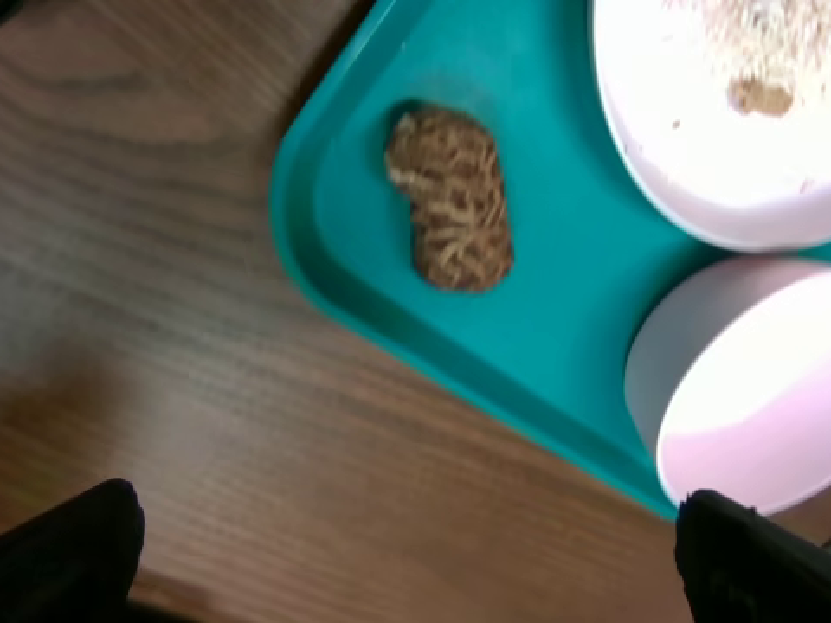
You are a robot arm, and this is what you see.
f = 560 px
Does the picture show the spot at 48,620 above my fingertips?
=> No.
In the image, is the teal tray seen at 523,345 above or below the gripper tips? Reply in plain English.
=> The teal tray seen at 523,345 appears above the gripper tips in the image.
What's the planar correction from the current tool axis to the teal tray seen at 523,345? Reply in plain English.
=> The alignment correction needed for the teal tray seen at 523,345 in the end effector's frame is 1.9 in to the right and 1.8 in down.
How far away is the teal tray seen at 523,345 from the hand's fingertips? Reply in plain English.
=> From the fingertips, the distance to the teal tray seen at 523,345 comes to 6.1 in.
